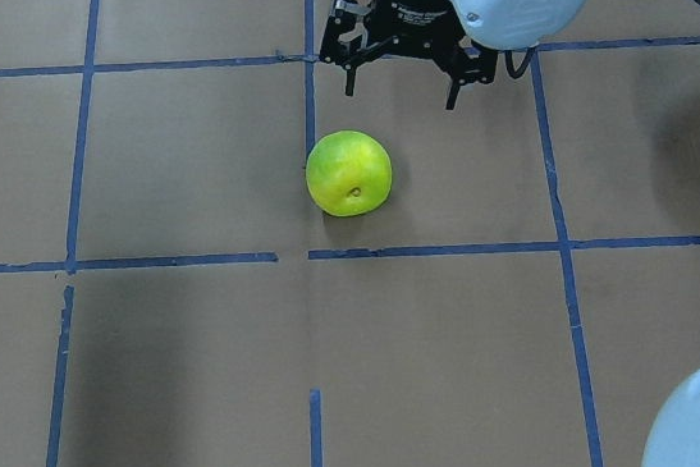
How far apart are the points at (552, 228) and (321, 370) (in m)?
0.27
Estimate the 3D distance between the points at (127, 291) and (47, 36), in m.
0.34
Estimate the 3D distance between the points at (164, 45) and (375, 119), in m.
0.25
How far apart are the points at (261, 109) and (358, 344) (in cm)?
28.5
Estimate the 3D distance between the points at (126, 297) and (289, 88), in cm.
28.8
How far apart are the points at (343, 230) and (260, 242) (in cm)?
8.4
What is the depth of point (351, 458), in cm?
79.8
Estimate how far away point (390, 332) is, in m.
0.85
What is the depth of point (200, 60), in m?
0.99
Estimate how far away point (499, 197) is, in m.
0.90
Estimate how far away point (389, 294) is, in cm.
86.3
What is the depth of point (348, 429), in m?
0.81
